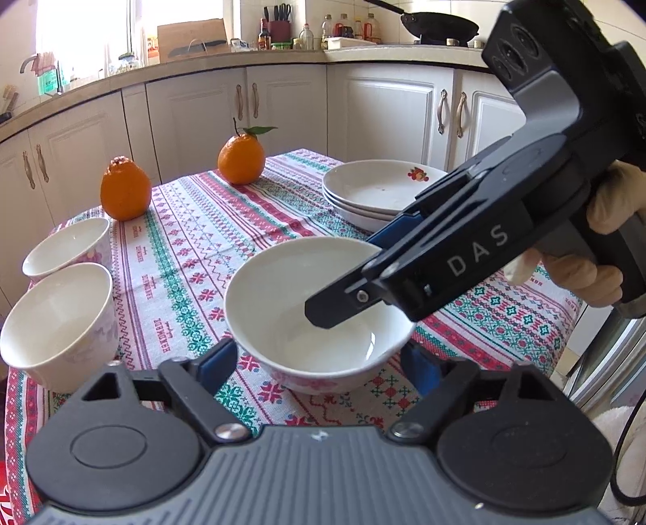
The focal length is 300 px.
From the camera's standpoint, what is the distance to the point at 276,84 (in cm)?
103.1

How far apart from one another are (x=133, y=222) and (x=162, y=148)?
723mm

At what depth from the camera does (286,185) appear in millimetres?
458

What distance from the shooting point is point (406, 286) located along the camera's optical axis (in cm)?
9.0

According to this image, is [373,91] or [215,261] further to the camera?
[373,91]

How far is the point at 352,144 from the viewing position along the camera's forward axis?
1.201 m

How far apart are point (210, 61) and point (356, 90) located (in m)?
0.572

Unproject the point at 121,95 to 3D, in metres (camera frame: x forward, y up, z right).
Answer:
(0.717, 0.593, -0.669)

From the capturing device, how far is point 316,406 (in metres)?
0.166

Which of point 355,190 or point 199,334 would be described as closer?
point 199,334

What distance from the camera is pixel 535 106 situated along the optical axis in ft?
0.354

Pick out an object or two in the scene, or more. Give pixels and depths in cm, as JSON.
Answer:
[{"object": "plain white bowl", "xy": [282, 299], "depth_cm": 19.0}, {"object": "patterned tablecloth", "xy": [194, 250], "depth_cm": 30.5}]

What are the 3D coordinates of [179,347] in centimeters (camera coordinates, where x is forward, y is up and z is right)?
(19.9, -5.6, -10.3)

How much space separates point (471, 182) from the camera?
118 millimetres

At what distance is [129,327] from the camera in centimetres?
21.3

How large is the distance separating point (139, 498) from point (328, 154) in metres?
1.442

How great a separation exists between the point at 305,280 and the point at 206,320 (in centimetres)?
9.0

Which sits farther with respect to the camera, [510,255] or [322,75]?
[322,75]
